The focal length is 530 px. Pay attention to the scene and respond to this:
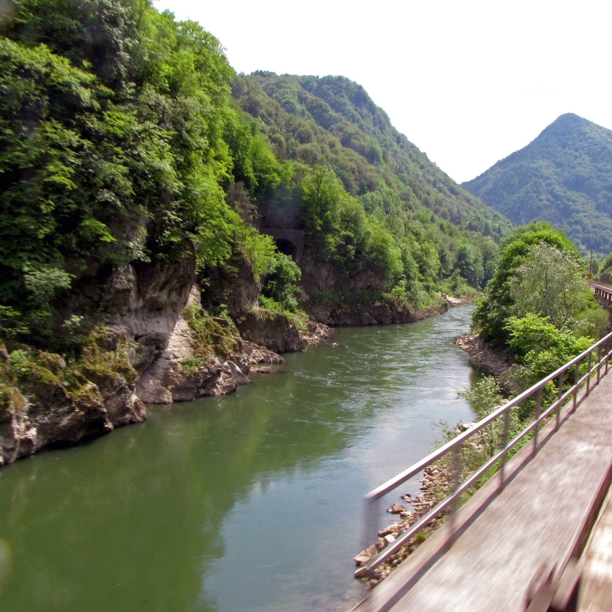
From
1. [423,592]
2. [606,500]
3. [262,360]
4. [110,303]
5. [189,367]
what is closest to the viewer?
[423,592]

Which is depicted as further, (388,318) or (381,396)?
(388,318)

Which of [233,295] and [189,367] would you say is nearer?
[189,367]

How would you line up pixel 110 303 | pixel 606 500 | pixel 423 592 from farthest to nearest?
pixel 110 303 > pixel 606 500 > pixel 423 592

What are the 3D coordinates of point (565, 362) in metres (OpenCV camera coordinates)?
(9.91, 2.14, 20.19)

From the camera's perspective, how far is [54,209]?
738 inches

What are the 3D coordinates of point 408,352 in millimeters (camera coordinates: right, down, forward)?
(7841, 3538, 40625)

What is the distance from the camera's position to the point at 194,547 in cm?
1267

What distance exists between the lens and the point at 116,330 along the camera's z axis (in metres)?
21.4

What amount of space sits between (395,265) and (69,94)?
51576mm

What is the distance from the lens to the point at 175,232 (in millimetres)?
24578

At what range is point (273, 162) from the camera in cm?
5909

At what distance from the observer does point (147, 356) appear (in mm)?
23578

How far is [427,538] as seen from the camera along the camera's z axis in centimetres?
514

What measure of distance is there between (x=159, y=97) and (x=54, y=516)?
17598 millimetres

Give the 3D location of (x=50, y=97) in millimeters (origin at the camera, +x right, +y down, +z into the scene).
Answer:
(-9243, -7531, 19094)

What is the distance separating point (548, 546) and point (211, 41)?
33.6 meters

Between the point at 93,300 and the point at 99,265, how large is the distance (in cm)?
141

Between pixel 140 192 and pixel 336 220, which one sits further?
pixel 336 220

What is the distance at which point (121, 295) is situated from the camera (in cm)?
2175

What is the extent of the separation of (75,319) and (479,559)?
1770 centimetres

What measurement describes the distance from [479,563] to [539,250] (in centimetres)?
3468

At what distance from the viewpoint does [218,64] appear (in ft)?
108
